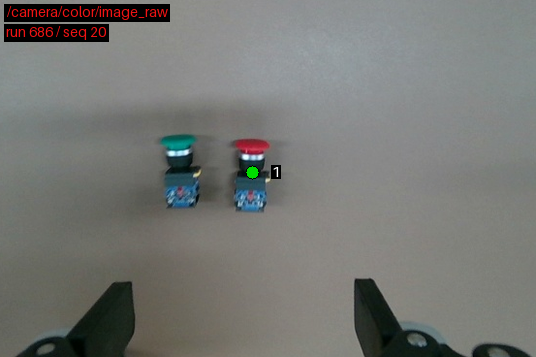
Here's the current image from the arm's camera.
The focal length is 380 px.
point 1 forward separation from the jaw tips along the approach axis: 25.9 centimetres.
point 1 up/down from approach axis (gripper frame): Up 0.5 centimetres.
